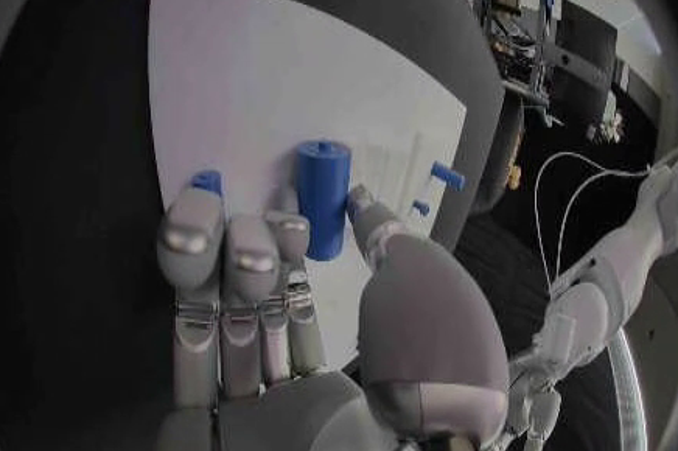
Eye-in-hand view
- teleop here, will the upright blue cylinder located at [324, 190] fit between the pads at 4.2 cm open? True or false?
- true
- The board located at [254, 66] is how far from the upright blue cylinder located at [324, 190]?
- Roughly 6.6 cm in a straight line.
